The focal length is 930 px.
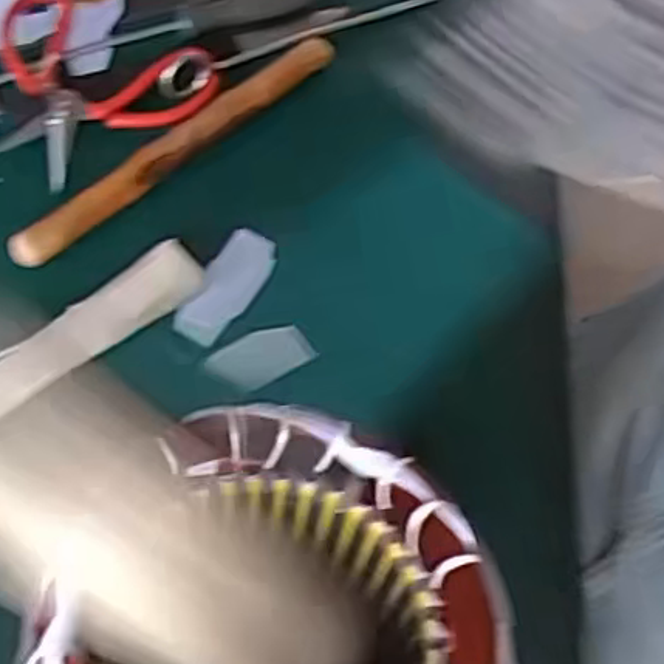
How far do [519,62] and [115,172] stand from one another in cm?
34.1

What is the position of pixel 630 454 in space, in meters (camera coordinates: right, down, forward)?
(0.156, 0.064, 0.508)

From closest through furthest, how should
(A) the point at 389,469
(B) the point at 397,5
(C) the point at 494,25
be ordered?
(C) the point at 494,25 < (A) the point at 389,469 < (B) the point at 397,5

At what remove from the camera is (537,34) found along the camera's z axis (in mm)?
245

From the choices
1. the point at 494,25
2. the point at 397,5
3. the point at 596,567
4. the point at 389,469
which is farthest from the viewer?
the point at 397,5

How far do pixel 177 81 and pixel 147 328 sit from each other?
0.565 feet

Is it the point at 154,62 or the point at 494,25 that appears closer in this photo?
the point at 494,25

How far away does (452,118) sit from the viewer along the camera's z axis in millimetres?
261

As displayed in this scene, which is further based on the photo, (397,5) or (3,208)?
(397,5)

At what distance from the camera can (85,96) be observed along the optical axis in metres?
0.572

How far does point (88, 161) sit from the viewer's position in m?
0.547

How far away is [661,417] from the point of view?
0.502 metres

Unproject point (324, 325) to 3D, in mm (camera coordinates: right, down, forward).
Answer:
(-5, -4, 534)

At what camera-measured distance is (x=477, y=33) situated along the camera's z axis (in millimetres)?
246

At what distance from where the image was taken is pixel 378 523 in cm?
32.0

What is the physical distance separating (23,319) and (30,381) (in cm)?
4.2

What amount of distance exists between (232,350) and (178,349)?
0.030 metres

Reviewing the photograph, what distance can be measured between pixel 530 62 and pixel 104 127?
0.366m

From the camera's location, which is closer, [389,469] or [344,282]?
[389,469]

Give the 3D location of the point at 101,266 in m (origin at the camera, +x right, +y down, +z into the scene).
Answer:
(-0.131, -0.037, 0.517)

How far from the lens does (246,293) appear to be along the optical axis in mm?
527

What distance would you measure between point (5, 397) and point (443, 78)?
30.0cm

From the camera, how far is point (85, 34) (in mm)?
594
